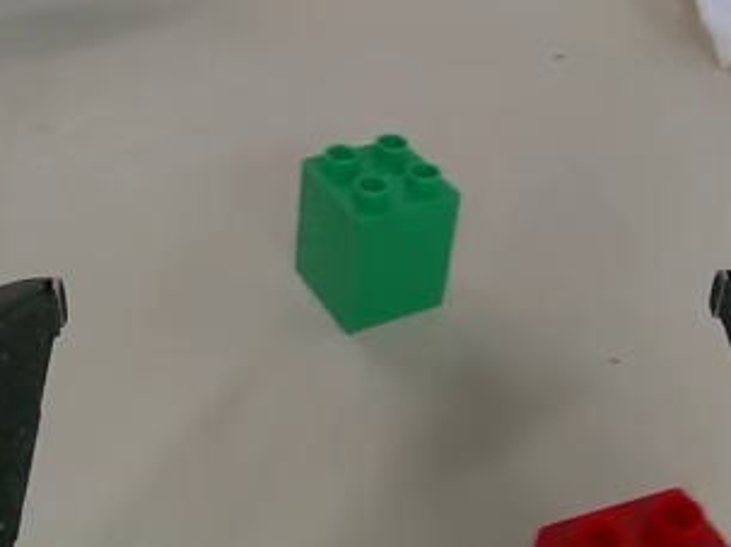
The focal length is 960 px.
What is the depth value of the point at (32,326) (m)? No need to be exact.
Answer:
Looking through the camera, the point at (32,326) is about 0.09 metres away.
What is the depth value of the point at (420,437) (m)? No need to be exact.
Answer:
Looking through the camera, the point at (420,437) is about 0.23 metres away.
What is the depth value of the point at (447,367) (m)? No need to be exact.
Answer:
Looking through the camera, the point at (447,367) is about 0.25 metres away.
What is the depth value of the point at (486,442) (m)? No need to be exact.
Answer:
Looking through the camera, the point at (486,442) is about 0.23 metres away.
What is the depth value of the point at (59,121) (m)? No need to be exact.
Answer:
Looking through the camera, the point at (59,121) is about 0.33 metres away.
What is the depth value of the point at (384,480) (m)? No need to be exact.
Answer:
Looking through the camera, the point at (384,480) is about 0.22 metres away.
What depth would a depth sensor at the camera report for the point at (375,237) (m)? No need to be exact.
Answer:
The range from the camera to the point at (375,237) is 0.24 metres.
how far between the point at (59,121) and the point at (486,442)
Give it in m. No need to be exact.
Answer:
The Euclidean distance from the point at (59,121) to the point at (486,442) measures 0.19 metres.
